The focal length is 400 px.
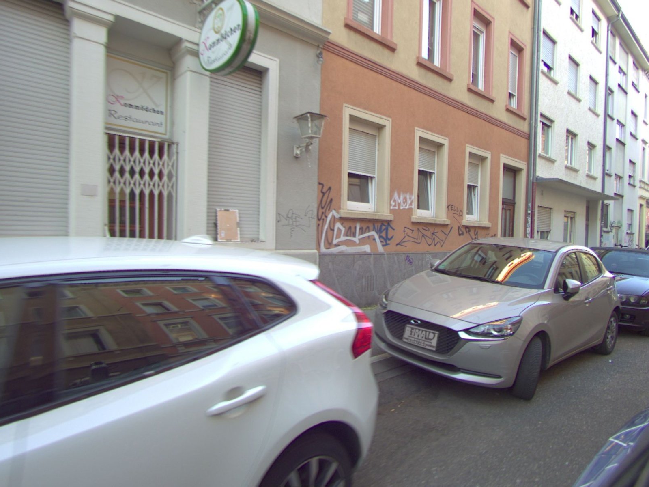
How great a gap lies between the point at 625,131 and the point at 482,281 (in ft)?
77.8

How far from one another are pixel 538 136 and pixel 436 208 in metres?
5.94

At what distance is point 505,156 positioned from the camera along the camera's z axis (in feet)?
38.9

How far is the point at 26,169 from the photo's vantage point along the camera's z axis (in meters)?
4.14

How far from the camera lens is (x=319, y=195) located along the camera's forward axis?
686cm

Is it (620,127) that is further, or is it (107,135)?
(620,127)

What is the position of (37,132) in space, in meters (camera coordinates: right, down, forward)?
(-3.14, -1.17, 4.20)

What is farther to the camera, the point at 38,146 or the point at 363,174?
the point at 363,174

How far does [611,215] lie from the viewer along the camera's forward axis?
814 inches

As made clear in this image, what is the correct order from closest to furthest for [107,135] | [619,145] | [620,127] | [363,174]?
[107,135] < [363,174] < [619,145] < [620,127]

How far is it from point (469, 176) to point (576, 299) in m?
6.33

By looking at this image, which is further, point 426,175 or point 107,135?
point 426,175

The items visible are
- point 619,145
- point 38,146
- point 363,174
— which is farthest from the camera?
point 619,145

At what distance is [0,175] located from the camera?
13.0 ft

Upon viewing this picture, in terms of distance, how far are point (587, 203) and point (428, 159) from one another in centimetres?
1180

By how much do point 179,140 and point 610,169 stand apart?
21029 millimetres

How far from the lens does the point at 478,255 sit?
5858 millimetres

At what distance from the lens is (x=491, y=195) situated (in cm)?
1141

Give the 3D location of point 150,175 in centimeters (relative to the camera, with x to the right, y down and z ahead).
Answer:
(-270, -102, 607)

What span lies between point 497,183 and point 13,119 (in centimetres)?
1108

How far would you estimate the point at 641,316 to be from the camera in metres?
6.73

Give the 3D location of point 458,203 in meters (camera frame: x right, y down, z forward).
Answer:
(3.30, -0.95, 10.18)

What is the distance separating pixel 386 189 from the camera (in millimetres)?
8154
